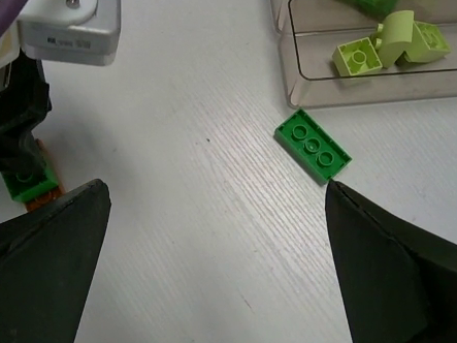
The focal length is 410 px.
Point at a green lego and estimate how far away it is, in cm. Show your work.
Position in the image: (323, 159)
Edge pixels: (287, 120), (337, 173)
Size in pixels = √((337 - 287)² + (173 - 120)²) = 73 px
Actual size ≈ 6.4 cm
Distance = focal length · actual size / size in pixels = 410 · 6.4 / 73 = 35.9 cm
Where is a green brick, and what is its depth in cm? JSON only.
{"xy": [23, 190], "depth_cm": 31.2}
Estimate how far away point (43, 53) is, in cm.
18.3
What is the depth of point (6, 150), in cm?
25.2
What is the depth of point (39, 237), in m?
0.096
